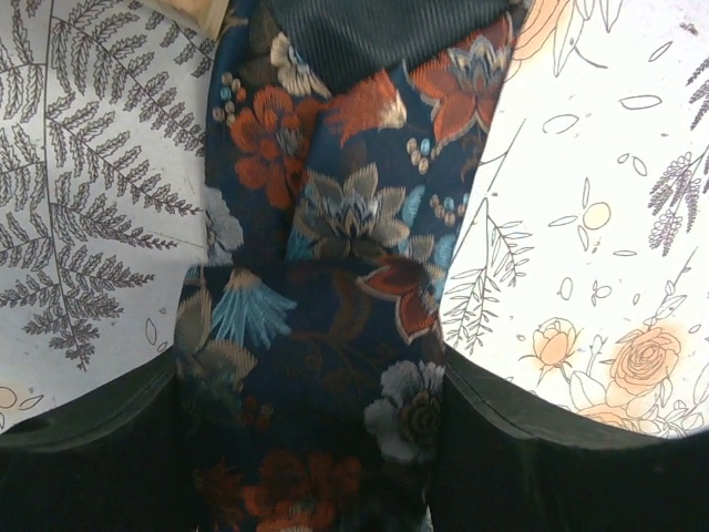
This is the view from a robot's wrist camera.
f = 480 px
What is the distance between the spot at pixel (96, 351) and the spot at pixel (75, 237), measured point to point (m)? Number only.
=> 0.038
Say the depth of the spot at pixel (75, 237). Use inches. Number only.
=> 5.2
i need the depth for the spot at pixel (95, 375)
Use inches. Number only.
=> 5.8
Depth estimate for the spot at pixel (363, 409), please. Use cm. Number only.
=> 9.4
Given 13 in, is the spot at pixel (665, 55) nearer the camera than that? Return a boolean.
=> true
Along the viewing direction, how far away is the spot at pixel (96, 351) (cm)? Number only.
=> 14.5
